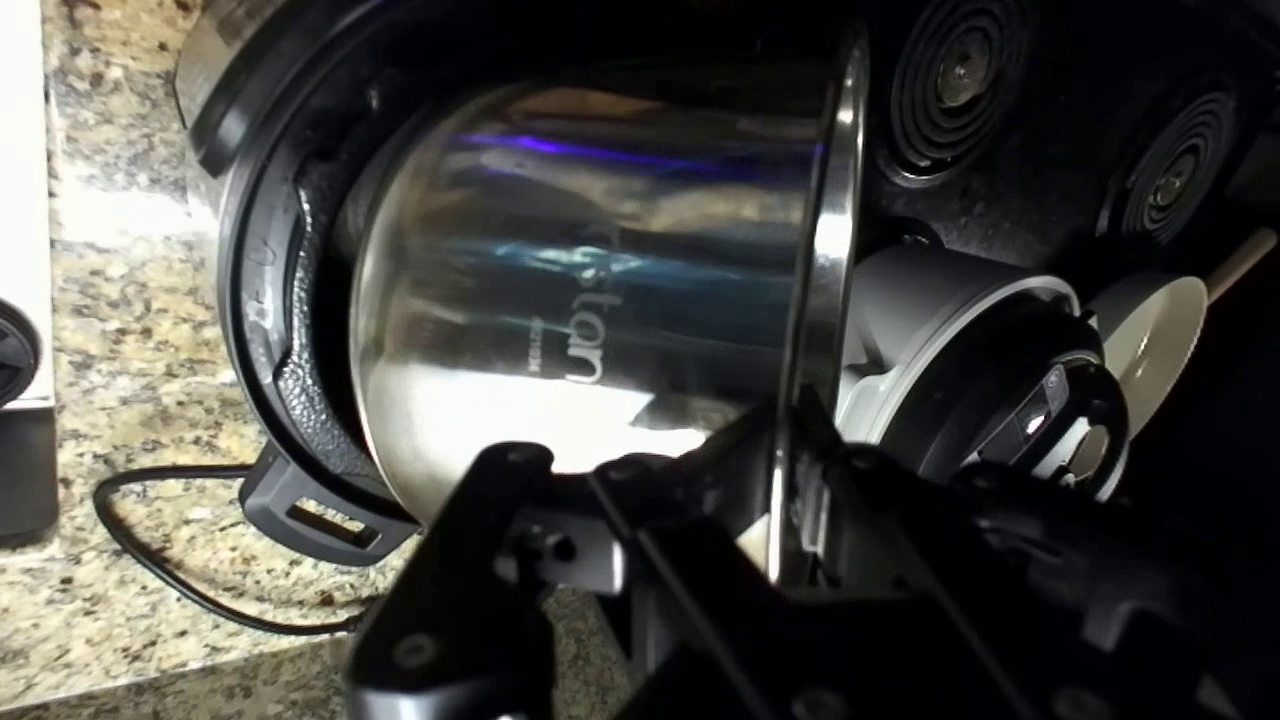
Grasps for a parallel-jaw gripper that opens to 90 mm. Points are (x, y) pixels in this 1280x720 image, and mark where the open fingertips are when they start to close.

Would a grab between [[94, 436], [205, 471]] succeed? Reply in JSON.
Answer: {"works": true}

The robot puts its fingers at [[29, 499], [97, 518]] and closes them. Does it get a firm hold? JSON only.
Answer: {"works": false, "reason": "slips"}

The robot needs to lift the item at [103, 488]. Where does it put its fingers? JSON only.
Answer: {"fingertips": [[84, 467], [139, 485]]}

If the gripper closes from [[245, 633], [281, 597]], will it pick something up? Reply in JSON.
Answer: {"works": true}

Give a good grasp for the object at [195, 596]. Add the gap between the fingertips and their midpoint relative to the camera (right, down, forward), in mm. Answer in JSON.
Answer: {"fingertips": [[238, 644], [262, 568]], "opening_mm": 68, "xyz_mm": [-270, 169, 504]}

